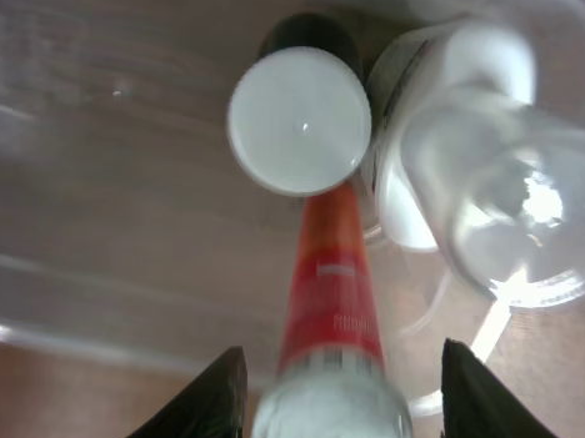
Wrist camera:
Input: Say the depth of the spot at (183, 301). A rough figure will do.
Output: 0.24 m.
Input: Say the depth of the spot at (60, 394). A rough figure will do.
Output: 0.28 m.
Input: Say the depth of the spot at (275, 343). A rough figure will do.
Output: 0.25 m.
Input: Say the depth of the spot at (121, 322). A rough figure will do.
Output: 0.25 m.
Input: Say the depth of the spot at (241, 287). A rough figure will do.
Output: 0.24 m.
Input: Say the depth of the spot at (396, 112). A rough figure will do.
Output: 0.10 m.
